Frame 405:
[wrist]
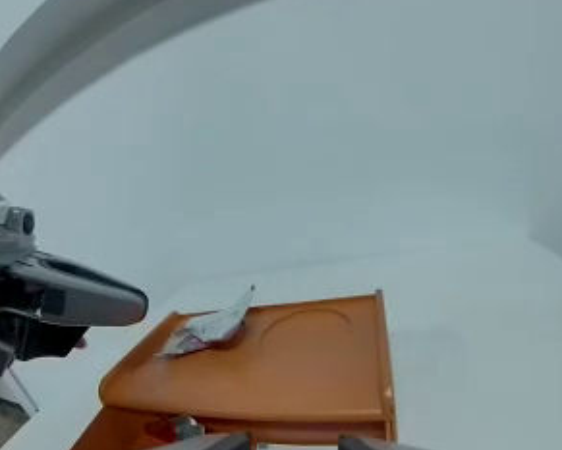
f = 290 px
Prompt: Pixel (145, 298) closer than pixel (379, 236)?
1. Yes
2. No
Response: 1

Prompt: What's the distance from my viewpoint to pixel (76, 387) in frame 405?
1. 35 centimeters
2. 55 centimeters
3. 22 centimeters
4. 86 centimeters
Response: 1

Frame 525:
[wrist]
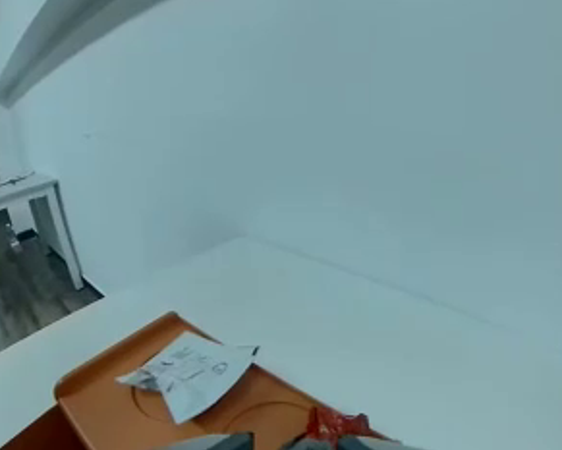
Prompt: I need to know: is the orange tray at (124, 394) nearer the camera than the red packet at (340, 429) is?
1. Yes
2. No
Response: 2

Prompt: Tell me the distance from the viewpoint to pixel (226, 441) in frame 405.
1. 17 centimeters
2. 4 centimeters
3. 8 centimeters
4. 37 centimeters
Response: 3

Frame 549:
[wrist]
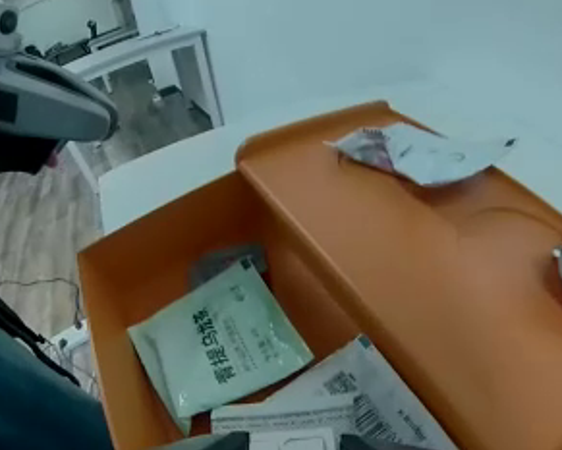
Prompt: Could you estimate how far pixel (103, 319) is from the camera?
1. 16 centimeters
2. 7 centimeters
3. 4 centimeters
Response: 1

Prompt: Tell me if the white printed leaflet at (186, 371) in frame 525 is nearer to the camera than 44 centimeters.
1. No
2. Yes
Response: 2

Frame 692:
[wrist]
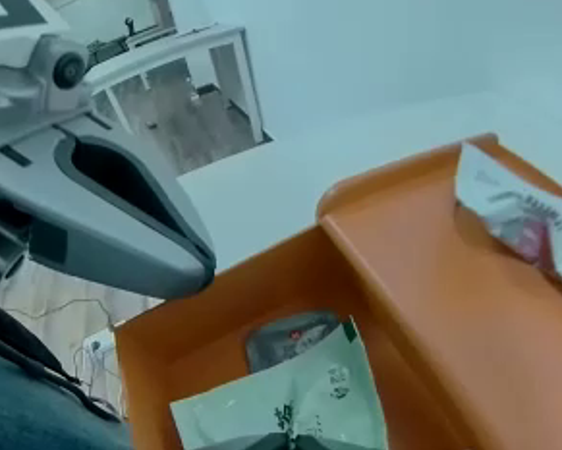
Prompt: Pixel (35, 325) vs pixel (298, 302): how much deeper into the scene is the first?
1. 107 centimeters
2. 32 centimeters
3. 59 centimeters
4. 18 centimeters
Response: 1

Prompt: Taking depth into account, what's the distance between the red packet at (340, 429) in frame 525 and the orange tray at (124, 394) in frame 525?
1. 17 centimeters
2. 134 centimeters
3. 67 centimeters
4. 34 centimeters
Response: 1

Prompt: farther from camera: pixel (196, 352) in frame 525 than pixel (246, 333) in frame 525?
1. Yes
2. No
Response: 2

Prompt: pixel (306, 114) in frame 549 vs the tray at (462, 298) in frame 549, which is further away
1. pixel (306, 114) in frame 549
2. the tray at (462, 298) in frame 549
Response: 1

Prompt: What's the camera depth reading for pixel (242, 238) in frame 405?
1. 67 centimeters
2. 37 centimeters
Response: 1

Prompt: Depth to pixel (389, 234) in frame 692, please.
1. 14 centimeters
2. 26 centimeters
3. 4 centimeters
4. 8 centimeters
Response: 1

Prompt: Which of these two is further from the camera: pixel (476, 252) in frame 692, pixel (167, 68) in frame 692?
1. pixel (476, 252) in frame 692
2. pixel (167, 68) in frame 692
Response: 2

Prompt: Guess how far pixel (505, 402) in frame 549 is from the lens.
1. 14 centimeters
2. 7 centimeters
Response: 2

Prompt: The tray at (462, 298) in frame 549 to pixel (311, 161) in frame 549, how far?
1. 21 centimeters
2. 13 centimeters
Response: 2

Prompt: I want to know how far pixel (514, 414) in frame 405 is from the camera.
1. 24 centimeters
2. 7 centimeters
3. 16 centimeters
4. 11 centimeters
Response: 3

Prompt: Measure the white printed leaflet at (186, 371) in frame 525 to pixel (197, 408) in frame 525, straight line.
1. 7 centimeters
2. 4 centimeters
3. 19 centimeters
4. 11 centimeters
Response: 2

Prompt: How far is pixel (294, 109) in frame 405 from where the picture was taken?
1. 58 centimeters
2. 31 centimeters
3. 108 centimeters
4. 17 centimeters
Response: 1

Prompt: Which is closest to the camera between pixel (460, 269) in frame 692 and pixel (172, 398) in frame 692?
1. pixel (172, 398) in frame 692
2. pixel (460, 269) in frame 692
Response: 2

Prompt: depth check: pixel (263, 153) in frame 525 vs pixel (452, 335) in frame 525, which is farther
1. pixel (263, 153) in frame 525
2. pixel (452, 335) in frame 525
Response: 1

